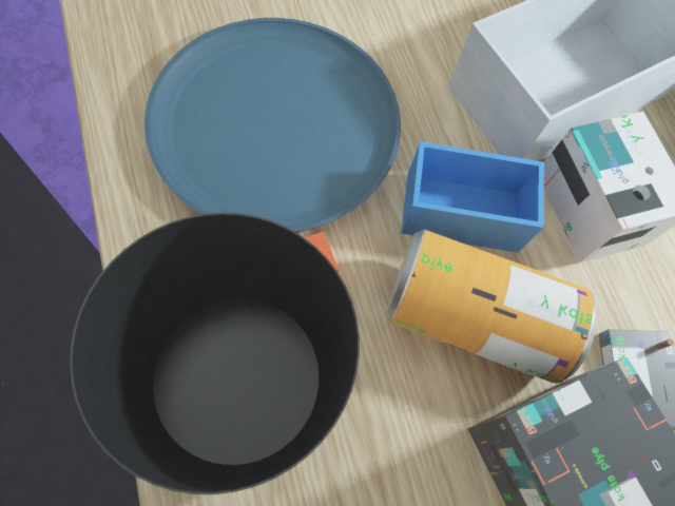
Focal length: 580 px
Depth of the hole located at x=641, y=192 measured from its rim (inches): 0.3
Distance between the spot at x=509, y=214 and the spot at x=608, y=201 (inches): 3.0
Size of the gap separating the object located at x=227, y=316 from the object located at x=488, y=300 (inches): 1.6
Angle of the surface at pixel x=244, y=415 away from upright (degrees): 90
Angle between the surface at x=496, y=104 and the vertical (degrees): 0
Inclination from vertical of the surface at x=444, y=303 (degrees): 54
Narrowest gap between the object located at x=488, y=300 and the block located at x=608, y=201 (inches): 1.6
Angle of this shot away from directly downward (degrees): 22
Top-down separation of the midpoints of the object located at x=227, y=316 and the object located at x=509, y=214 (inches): 8.2
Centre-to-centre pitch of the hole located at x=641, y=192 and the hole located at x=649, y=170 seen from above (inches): 0.8
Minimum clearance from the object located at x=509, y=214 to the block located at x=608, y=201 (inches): 0.8
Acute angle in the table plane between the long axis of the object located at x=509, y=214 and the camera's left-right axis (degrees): 8
